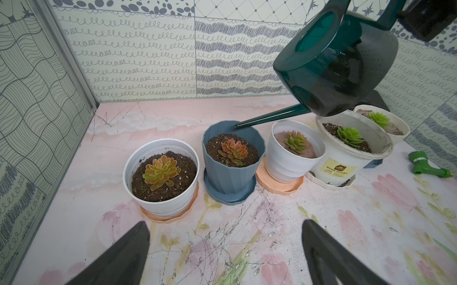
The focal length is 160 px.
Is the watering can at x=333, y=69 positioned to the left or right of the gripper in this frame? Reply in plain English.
To bring the tool in line with the watering can at x=333, y=69, nudge it right.
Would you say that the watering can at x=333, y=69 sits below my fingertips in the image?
No.
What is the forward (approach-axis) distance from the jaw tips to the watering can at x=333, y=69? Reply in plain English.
In the gripper's forward direction, the gap from the tips to the watering can at x=333, y=69 measures 8.0 in.
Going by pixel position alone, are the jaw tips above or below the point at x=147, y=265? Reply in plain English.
In the picture, the jaw tips are above the point at x=147, y=265.
